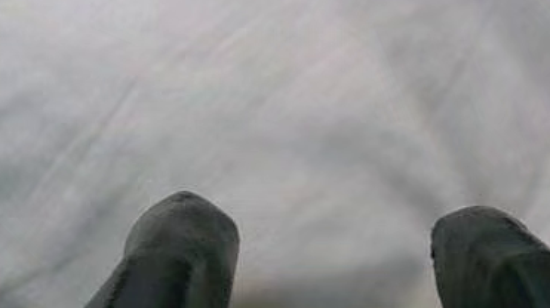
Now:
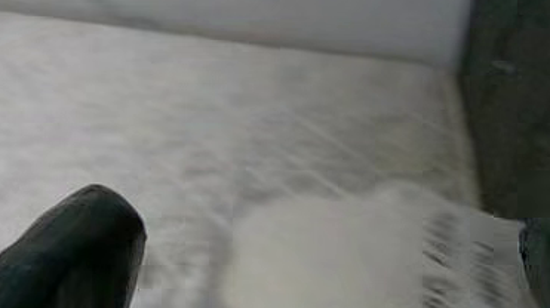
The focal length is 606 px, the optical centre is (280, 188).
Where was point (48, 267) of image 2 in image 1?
on the gripper
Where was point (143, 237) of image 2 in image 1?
on the gripper
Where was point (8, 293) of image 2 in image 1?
on the gripper
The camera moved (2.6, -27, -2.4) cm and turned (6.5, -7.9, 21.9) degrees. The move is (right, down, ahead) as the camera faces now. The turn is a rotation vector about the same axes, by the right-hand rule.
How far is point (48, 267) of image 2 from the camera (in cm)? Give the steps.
Match in image 1: it moves with the camera, so can't triangulate
Depth by eye ≈ 7.1 cm
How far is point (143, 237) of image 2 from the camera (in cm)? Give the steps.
Match in image 1: it moves with the camera, so can't triangulate
Depth by eye ≈ 10.5 cm
